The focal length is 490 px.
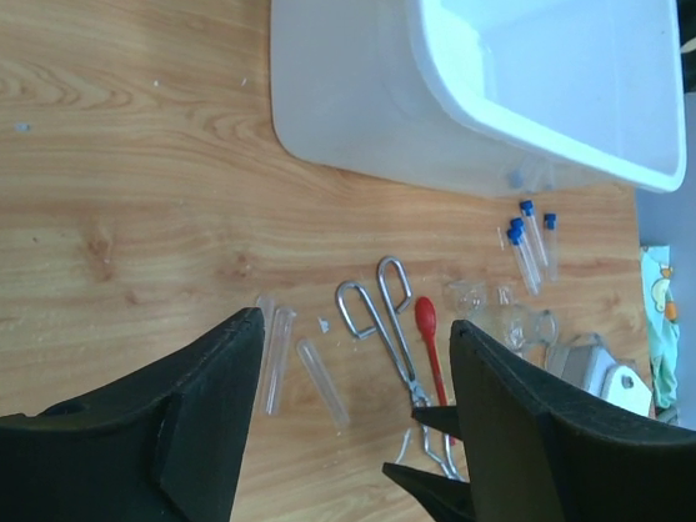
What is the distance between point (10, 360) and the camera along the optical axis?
0.259m

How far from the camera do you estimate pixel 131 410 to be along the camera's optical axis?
0.239 ft

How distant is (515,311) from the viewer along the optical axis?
45.7 centimetres

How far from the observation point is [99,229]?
290 mm

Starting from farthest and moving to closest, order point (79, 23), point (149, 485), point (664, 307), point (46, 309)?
point (664, 307) → point (79, 23) → point (46, 309) → point (149, 485)

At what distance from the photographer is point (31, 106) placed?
27.3 cm

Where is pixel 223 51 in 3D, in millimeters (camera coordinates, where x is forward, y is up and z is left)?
(347, 149, 89)

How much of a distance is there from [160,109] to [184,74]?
0.032 meters

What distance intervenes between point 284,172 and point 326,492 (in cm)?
24.7

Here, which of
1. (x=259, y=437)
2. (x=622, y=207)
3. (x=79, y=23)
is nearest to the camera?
(x=79, y=23)

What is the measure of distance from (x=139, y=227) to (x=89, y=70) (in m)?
0.098

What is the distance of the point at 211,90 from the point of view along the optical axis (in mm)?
340

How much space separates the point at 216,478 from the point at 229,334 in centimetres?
3.2

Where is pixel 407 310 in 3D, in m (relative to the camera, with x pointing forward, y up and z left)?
(0.441, -0.045, -0.054)

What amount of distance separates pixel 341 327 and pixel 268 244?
0.092 m

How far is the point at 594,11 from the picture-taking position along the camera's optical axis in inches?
17.96

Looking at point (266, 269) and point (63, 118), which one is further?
point (266, 269)

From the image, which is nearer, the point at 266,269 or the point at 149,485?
the point at 149,485

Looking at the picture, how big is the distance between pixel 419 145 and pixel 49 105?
0.721 feet

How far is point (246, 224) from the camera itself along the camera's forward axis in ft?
1.145

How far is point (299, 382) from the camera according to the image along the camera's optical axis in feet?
1.202

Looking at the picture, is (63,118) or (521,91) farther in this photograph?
(521,91)

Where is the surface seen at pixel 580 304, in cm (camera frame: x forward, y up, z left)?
(63.6, -5.7, -30.7)
